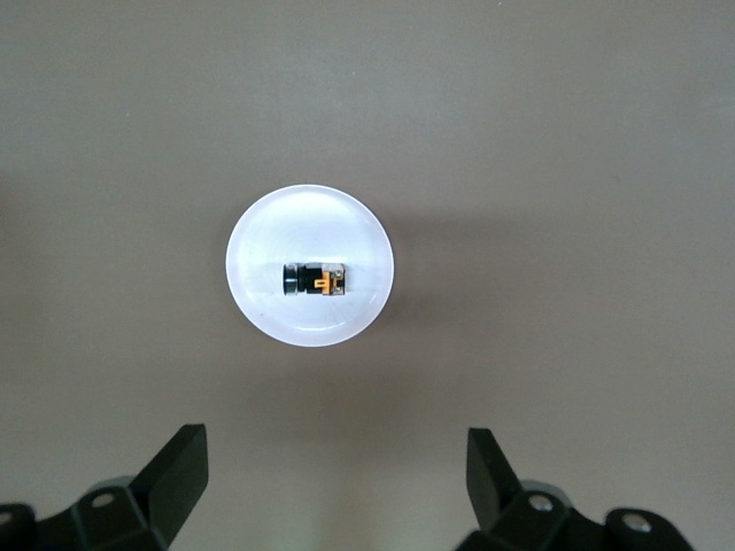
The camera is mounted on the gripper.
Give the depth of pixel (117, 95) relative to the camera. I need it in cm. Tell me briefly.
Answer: It's about 46.2 cm away.
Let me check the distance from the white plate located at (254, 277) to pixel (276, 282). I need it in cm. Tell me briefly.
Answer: Straight line: 2.6 cm.
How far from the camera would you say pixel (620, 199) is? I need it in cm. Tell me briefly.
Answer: It's 49.6 cm away.
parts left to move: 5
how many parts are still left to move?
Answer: there are 5 parts left to move.
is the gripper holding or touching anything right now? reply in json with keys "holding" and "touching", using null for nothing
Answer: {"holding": null, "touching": null}
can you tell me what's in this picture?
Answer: two black gripper fingers are open near a round white dish with a small black and orange part on it, on a plain greyish surface.
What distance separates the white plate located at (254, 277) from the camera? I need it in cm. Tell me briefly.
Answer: Close to 51.3 cm.
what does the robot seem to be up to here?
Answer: it looks like it's about to pick up a small part from a dish, or has just put it there.
